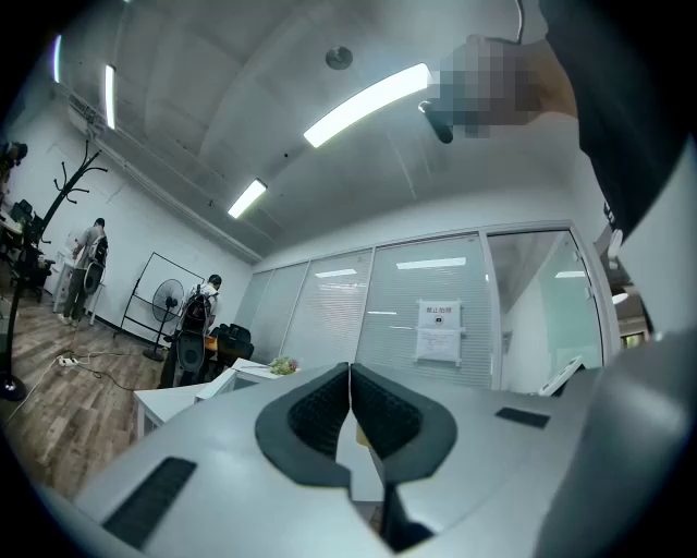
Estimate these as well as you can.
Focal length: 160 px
Say the depth of point <362, 254>. I need it in centimeters. Digits only. -> 213
Compute the depth of point <220, 197> in camera coordinates. I need it in centimeters. Digits only. -> 351
For this photo, is point <482, 254> or point <343, 173> closer to the camera? -> point <482, 254>
Say which is nearer to the lens: point <235, 230> or point <323, 318>. -> point <323, 318>
camera to point <447, 233> distance pls
I need it in centimeters. Digits only. -> 156
What distance is there between point <447, 233> and point <362, 254> (centimeters)? Digits only. -> 105
